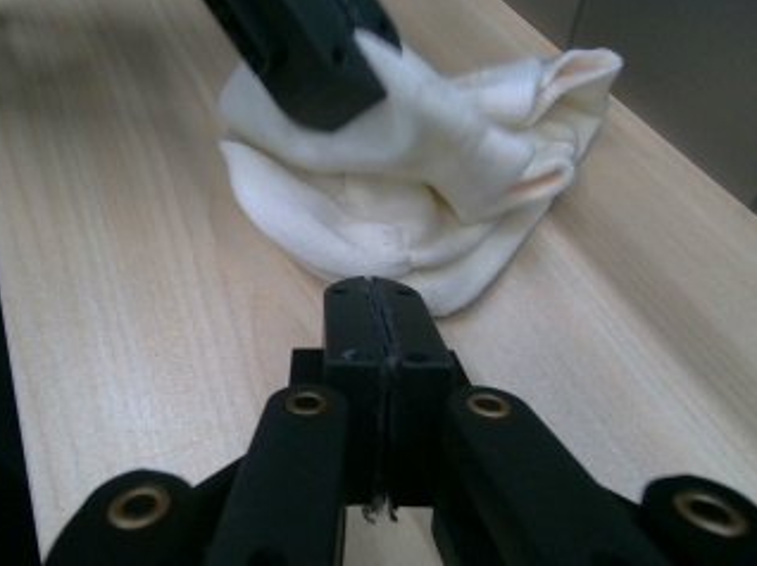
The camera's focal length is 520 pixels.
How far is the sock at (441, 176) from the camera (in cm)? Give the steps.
Actual size ~ 8.9 cm
Opposite edges: (227, 160), (566, 186)
Apparent size = sqrt((566 - 227)**2 + (186 - 160)**2) = 340 px
Distance = focal length * actual size / apparent size = 520 * 8.9 / 340 = 13.6 cm
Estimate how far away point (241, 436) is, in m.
0.12
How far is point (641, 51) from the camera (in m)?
0.14
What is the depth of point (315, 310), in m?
0.14
